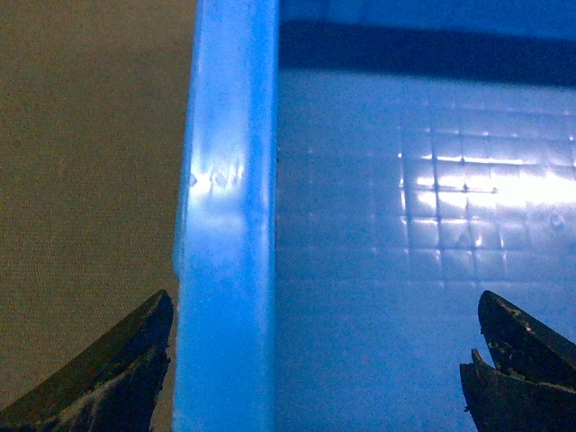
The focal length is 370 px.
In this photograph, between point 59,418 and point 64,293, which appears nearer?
point 59,418

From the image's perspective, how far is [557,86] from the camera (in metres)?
0.276

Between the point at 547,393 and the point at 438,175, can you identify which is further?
the point at 438,175

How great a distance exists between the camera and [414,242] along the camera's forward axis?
229 mm

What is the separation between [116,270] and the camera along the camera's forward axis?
0.218 meters

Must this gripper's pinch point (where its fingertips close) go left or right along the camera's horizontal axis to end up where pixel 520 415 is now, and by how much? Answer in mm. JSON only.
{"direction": "right", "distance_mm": 44}

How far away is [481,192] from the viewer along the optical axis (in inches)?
9.64

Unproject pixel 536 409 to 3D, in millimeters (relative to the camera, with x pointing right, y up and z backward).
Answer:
(53, -41, -79)

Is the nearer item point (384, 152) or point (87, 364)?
point (87, 364)

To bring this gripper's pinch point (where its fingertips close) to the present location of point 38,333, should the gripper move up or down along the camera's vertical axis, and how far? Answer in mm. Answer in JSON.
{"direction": "down", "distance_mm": 39}

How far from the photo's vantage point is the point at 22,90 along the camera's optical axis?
246 mm

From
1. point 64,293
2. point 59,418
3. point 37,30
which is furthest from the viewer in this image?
point 37,30

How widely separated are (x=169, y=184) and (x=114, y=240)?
0.048 meters

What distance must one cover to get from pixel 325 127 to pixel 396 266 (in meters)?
0.102

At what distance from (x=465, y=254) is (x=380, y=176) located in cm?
7.3

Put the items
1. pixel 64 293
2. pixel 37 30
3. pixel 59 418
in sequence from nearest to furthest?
pixel 59 418
pixel 64 293
pixel 37 30

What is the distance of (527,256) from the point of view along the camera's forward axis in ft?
0.775

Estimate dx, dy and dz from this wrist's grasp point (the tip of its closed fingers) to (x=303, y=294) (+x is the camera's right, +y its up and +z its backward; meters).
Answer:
(-0.004, -0.019, -0.116)

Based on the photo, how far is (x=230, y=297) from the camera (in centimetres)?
7.1

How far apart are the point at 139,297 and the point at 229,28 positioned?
17.6cm

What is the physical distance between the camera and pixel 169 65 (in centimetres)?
26.2

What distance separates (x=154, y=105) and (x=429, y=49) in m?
0.202

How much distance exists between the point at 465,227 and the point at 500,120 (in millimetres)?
90

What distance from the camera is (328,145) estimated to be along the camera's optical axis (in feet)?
0.787

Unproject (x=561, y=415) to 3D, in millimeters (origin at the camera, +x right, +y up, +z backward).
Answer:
(52, -38, -72)

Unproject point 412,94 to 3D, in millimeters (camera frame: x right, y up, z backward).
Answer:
(83, 93, -261)

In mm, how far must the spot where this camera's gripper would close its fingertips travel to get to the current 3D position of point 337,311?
119
